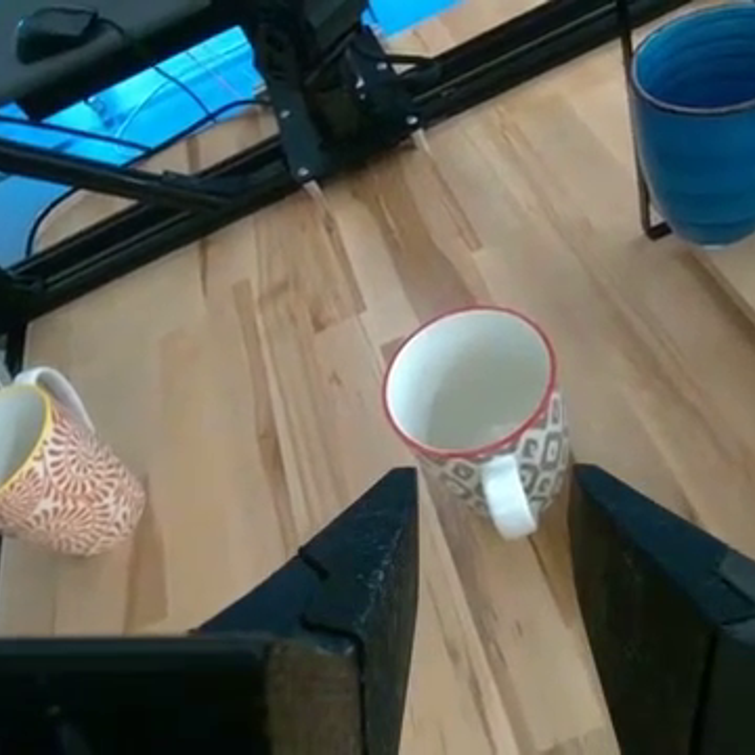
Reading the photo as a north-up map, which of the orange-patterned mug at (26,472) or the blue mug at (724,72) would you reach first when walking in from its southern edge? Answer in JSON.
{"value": "the orange-patterned mug"}

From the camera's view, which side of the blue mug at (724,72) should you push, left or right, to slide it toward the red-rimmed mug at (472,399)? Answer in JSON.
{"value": "right"}

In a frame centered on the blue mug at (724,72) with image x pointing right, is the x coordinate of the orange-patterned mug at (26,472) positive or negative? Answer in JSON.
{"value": "negative"}

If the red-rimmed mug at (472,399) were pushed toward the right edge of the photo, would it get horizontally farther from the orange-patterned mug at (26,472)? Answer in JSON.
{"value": "yes"}

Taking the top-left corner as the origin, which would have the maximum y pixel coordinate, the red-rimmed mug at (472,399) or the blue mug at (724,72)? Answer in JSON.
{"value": "the red-rimmed mug"}

